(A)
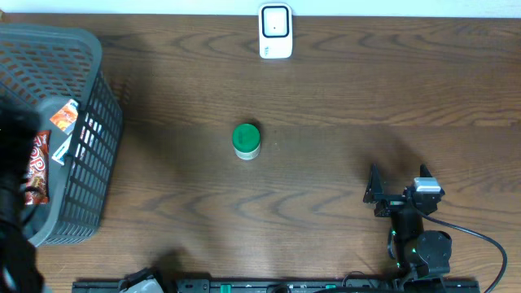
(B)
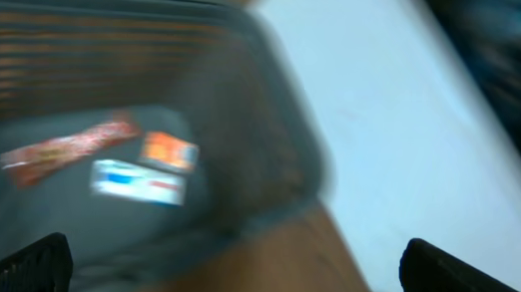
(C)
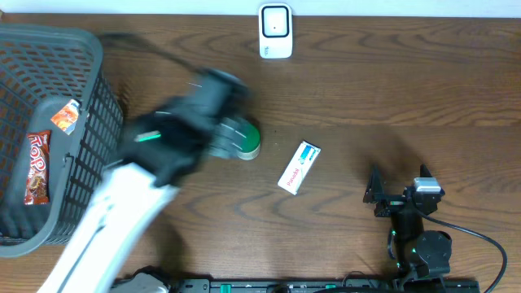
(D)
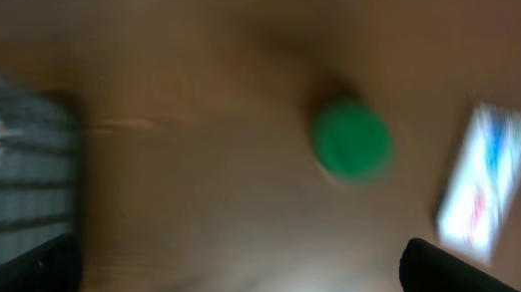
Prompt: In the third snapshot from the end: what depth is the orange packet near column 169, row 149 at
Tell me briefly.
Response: Around 57.1 cm.

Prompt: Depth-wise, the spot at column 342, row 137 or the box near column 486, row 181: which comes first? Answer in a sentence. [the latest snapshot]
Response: The spot at column 342, row 137 is closer.

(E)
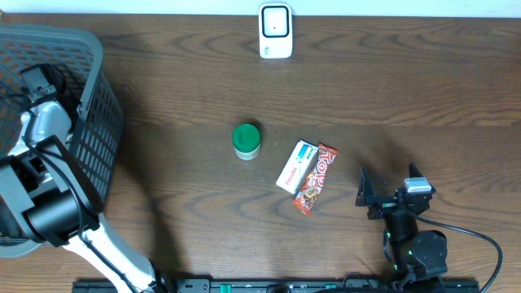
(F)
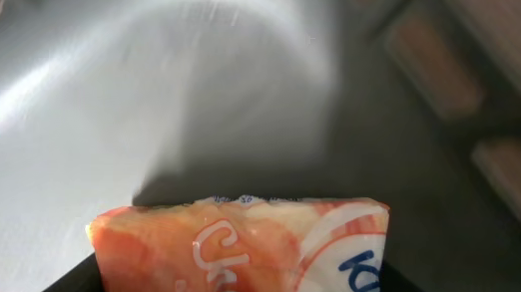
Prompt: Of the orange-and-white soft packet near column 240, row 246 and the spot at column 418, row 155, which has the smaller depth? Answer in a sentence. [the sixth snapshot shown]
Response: The orange-and-white soft packet near column 240, row 246 is nearer.

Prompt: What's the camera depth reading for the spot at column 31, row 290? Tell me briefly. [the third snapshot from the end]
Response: Roughly 7.3 cm from the viewpoint.

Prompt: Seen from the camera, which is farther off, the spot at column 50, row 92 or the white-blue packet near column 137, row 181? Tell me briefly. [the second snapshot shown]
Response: Farther: the white-blue packet near column 137, row 181

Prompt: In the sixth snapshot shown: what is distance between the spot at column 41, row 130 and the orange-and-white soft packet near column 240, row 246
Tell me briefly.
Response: roughly 7.4 cm

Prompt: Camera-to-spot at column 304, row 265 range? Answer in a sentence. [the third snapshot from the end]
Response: It's about 37.1 cm away.

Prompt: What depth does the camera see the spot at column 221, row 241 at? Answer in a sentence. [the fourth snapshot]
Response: I'd estimate 38.3 cm.

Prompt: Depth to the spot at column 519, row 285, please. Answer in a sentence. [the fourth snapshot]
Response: It's 34.7 cm away.

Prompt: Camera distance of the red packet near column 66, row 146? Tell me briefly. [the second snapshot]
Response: Depth: 46.8 cm.

